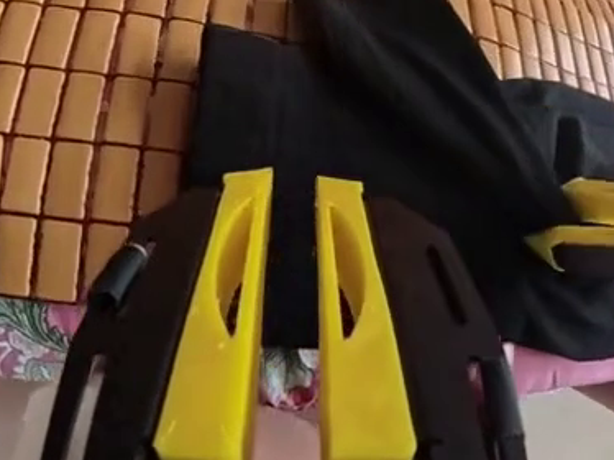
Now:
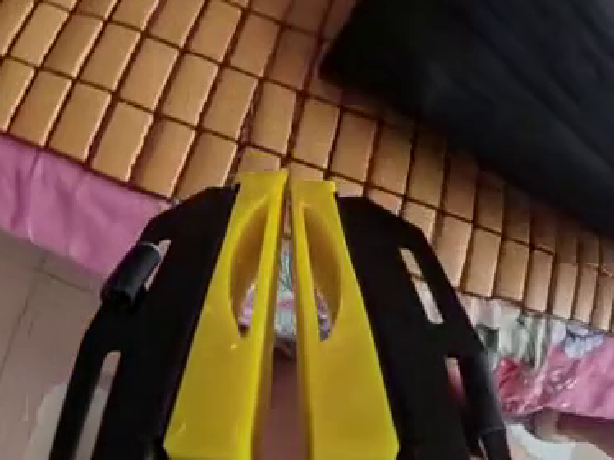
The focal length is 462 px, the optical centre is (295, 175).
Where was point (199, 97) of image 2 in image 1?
out of view
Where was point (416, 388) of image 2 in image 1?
on the gripper
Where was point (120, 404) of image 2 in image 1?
on the gripper
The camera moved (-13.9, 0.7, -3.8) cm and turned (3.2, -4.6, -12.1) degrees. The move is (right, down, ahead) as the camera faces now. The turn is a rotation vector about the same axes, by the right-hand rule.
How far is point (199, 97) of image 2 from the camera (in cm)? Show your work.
Same point in image 1: out of view, so can't triangulate
Depth ≈ 25.8 cm
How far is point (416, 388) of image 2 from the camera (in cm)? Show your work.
Same point in image 1: it moves with the camera, so can't triangulate
Depth ≈ 6.9 cm
